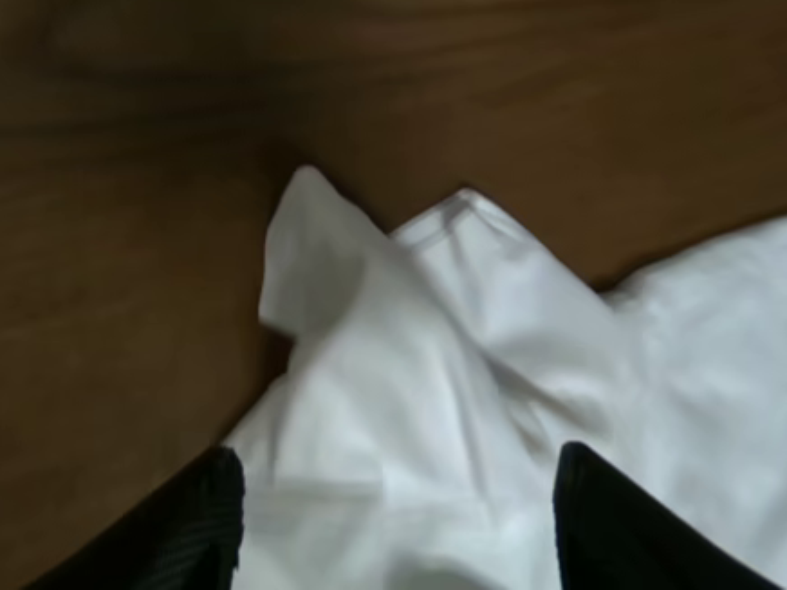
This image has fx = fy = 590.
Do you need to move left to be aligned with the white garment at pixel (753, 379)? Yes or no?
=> No
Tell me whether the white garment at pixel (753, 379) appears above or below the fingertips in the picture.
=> Above
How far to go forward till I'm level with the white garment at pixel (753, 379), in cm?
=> About 14.4 cm
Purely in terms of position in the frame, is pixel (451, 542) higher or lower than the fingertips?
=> Lower
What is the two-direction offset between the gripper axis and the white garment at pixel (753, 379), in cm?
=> Right: 16.7 cm; down: 9.0 cm
